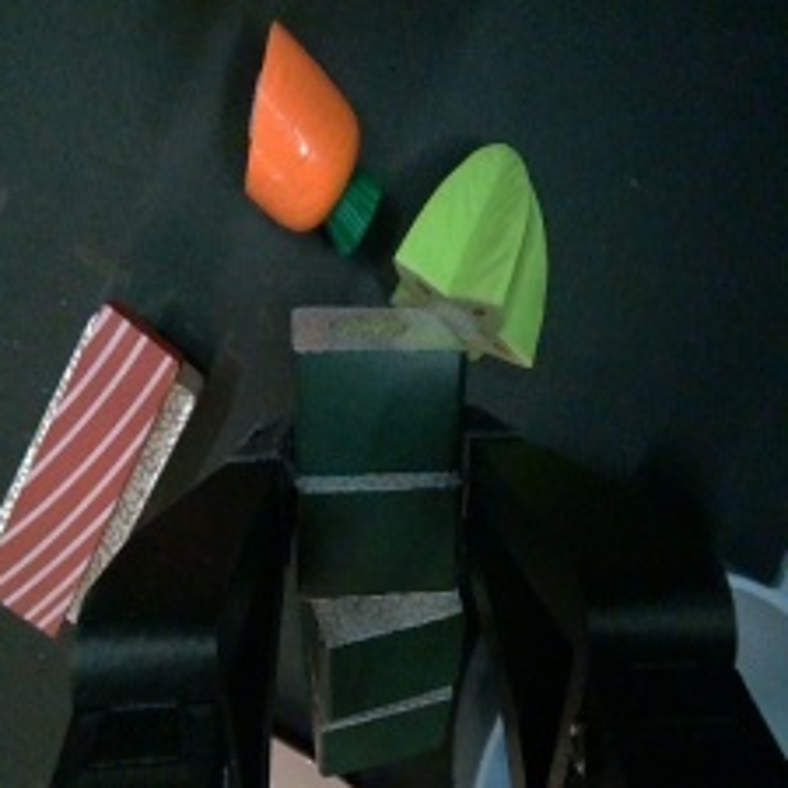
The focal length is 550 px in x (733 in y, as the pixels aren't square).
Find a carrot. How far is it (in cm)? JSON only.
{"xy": [299, 120], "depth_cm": 15.9}
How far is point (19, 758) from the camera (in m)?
0.201
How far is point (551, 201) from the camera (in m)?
0.200
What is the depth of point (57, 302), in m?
0.190
